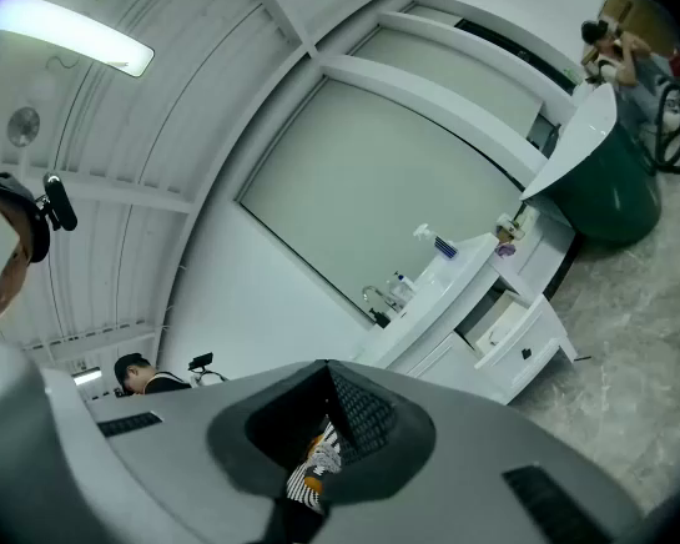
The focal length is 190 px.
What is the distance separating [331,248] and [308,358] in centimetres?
88.1

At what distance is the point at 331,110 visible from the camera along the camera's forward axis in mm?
1404

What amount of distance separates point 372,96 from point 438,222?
49.89 inches

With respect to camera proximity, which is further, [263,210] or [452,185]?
[263,210]

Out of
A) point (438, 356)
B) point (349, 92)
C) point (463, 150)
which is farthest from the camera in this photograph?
point (349, 92)

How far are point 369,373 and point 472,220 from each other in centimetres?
150.6

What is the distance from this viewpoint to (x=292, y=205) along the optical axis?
154.6 cm

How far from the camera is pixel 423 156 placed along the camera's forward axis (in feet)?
4.069

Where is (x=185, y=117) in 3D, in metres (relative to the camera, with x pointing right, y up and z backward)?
(-1.278, 1.293, -1.001)

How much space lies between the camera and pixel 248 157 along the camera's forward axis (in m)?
1.519

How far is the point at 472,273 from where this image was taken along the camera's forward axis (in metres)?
0.609

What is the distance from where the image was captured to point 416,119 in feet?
4.018

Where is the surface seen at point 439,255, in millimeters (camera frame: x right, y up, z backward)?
(608, 100, -1077)

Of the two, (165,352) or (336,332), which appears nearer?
(336,332)

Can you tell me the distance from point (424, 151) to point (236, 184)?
1.722 metres

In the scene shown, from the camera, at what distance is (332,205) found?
1.447 metres

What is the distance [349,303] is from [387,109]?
1.664 m

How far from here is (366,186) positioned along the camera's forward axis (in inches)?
53.80

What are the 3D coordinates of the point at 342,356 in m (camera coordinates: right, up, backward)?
(0.022, -0.611, -1.303)

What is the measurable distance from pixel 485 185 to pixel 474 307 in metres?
1.039

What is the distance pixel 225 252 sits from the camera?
5.216 feet

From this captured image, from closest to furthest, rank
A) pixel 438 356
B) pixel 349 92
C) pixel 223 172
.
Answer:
pixel 438 356, pixel 349 92, pixel 223 172
